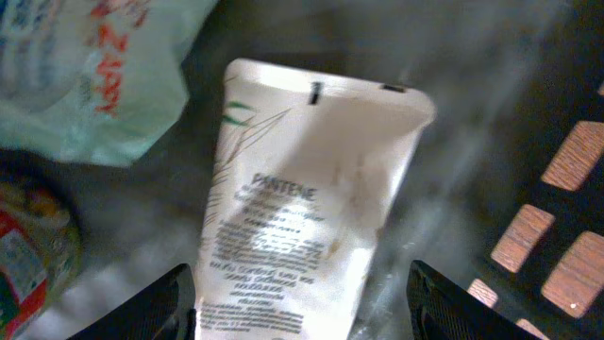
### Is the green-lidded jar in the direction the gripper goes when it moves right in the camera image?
No

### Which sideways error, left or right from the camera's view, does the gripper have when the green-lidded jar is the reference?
Right

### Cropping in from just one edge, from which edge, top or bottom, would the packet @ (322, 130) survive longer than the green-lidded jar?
Bottom

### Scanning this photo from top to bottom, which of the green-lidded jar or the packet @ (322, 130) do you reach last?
The green-lidded jar

